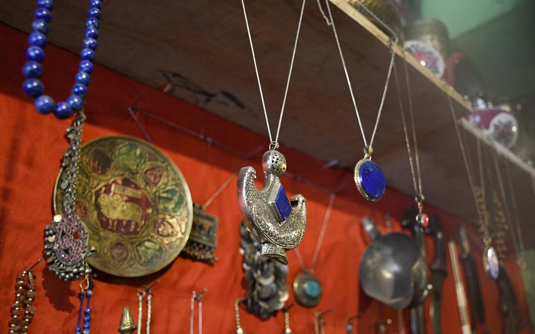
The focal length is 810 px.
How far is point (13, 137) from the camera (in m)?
0.89
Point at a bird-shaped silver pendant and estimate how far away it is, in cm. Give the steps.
Position in the image: (271, 208)
Opposite edges: (262, 156), (286, 263)
Size in pixels = sqrt((286 - 262)^2 + (263 - 156)^2) = 110 px
True size: about 10.8 cm
Depth = focal length * true size / size in pixels = 810 * 10.8 / 110 = 79.5 cm
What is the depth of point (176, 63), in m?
0.99
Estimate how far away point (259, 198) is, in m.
0.79
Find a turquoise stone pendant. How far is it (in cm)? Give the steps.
Position in the image: (370, 178)
Opposite edges: (365, 151), (375, 201)
Size in pixels = sqrt((375 - 365)^2 + (201 - 151)^2) = 51 px
True size: about 5.5 cm
Depth = focal length * true size / size in pixels = 810 * 5.5 / 51 = 87.4 cm
